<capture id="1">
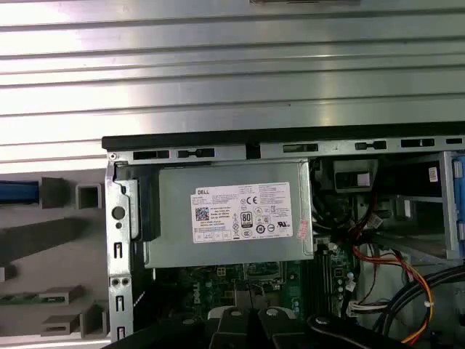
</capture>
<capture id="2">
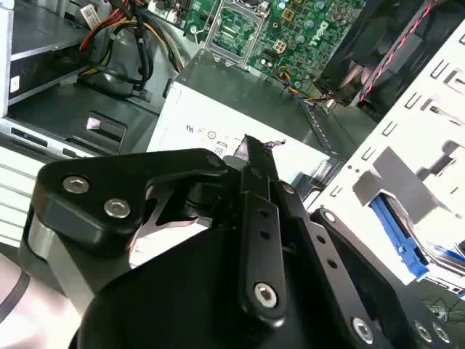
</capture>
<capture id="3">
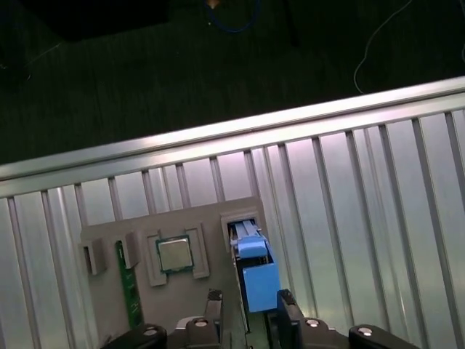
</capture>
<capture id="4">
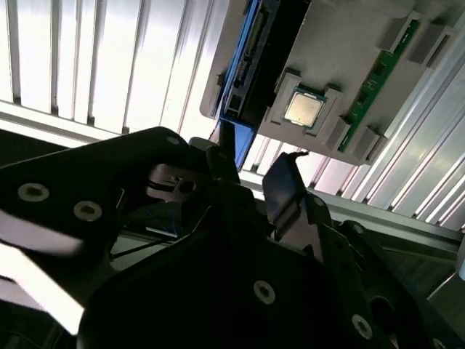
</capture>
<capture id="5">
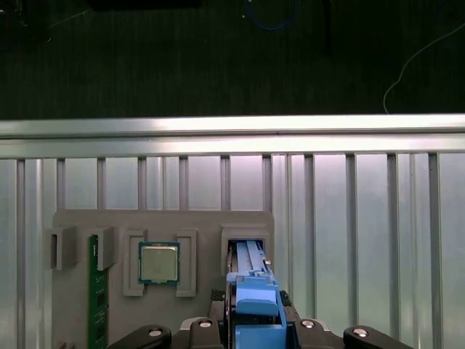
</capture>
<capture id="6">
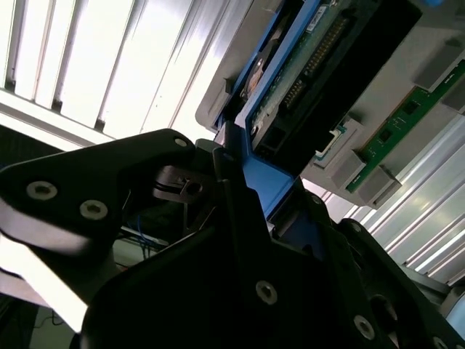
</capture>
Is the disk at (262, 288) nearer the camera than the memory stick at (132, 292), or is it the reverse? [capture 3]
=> the disk
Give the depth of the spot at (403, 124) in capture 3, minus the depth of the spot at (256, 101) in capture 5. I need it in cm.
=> -73.6 centimetres
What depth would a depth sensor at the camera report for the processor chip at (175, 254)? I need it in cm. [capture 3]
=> approx. 30.6 centimetres
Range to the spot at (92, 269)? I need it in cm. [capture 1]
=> approx. 36.7 centimetres
